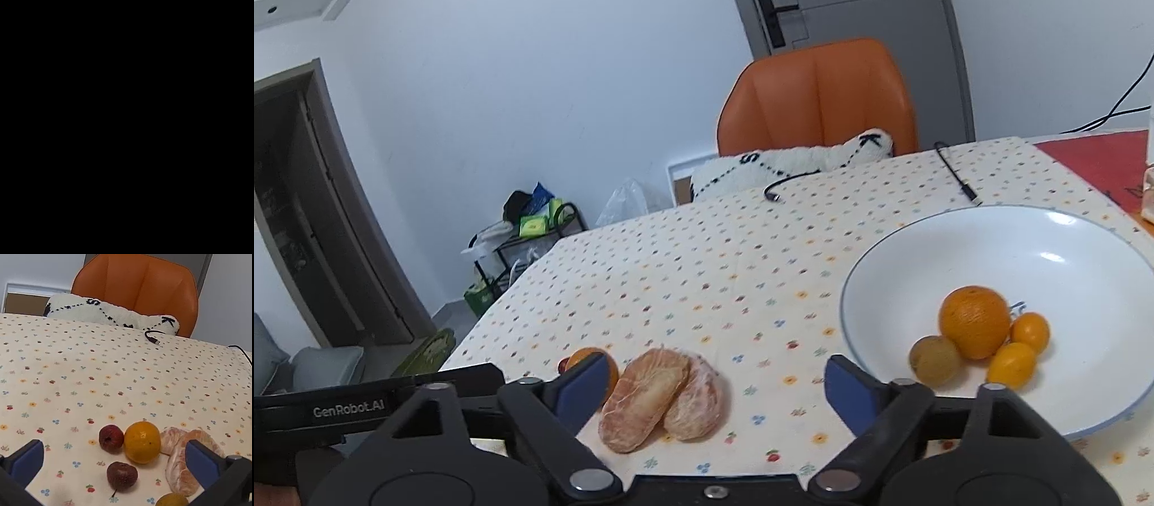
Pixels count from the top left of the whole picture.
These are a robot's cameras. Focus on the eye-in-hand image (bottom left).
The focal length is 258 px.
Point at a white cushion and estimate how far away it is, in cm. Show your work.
Pixel: (111, 314)
Endpoints: (46, 304), (179, 322)
Apparent size = √((179 - 46)² + (322 - 304)²) = 134 px
Physical size ≈ 47.5 cm
Distance = focal length · physical size / apparent size = 258 · 47.5 / 134 = 91.5 cm
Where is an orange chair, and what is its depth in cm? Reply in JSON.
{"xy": [136, 289], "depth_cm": 96.2}
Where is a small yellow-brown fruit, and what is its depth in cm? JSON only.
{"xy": [171, 503], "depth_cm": 18.4}
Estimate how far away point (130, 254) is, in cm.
94.6
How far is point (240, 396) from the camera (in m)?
0.415
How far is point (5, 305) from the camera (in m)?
1.504
